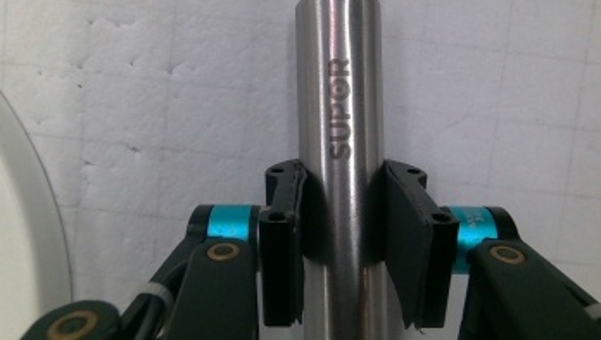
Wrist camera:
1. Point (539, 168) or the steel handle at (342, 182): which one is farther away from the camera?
point (539, 168)
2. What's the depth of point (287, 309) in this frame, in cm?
7.2 centimeters
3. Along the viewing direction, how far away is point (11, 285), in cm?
10.0 centimeters
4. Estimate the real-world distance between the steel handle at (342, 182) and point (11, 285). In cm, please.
9.2 centimeters
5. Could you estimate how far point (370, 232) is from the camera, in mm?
84 millimeters
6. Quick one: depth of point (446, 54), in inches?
4.2 inches
